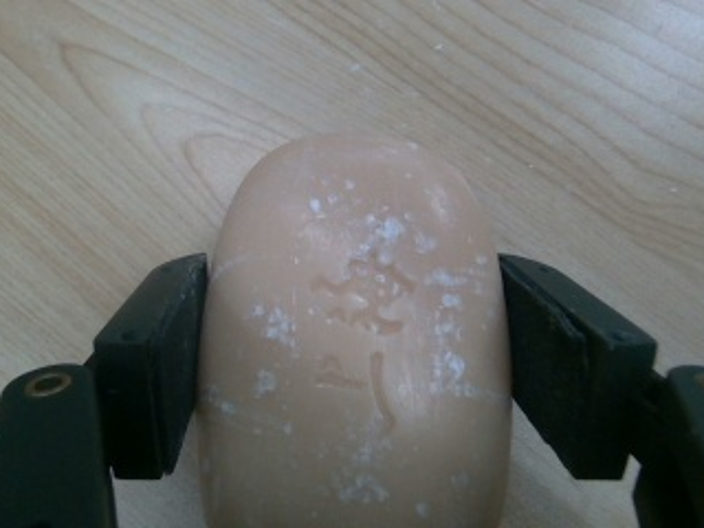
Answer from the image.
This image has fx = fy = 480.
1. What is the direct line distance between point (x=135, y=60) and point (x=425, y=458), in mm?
119
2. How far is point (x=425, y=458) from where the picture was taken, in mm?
66
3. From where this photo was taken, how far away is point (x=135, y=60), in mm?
122
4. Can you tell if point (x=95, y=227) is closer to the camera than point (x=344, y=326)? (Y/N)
N
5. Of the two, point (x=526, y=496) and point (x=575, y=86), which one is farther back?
point (x=575, y=86)
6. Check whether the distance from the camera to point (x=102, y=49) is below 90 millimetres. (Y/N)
N
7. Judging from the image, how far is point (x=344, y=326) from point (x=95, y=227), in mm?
73
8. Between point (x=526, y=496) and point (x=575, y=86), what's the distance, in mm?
100
